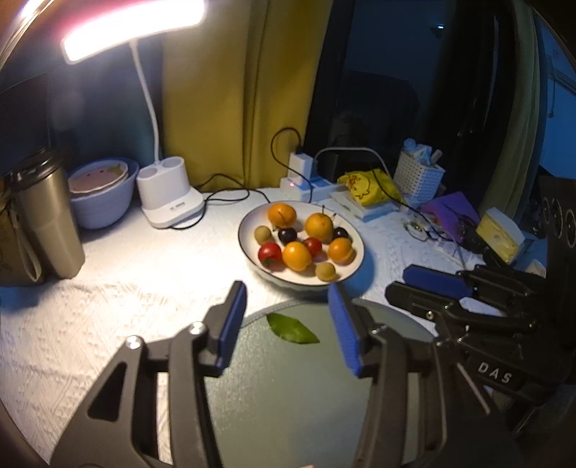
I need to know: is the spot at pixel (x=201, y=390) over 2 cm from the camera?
Yes
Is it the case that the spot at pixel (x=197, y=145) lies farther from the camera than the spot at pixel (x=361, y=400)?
Yes
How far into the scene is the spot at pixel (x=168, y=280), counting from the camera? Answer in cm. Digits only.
23.9
